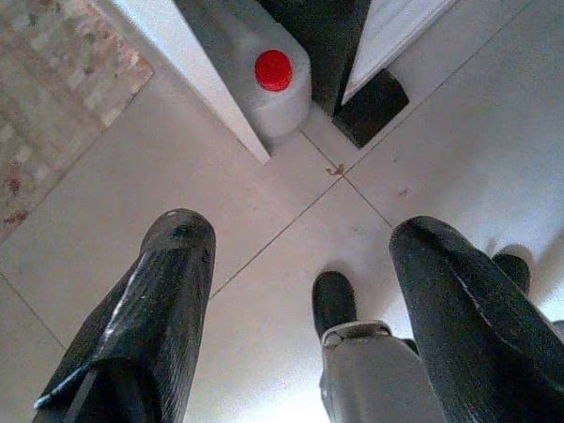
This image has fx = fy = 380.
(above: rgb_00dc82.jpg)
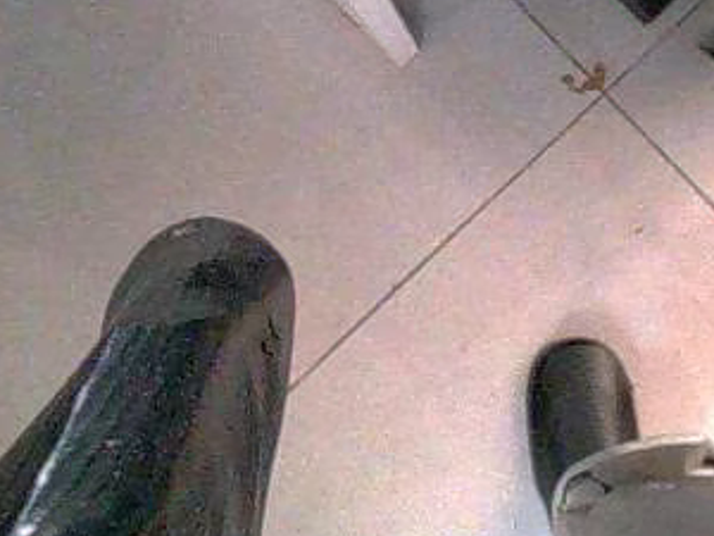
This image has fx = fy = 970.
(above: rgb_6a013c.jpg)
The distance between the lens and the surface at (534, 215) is 64cm.
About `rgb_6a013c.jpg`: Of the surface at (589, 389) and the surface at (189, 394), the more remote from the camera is the surface at (589, 389).
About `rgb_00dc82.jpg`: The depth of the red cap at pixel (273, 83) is 45cm.
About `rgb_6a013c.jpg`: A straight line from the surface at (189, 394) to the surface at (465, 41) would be 61cm long.
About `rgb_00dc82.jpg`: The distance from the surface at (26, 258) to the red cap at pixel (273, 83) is 60cm.
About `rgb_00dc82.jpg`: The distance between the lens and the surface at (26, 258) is 72cm.
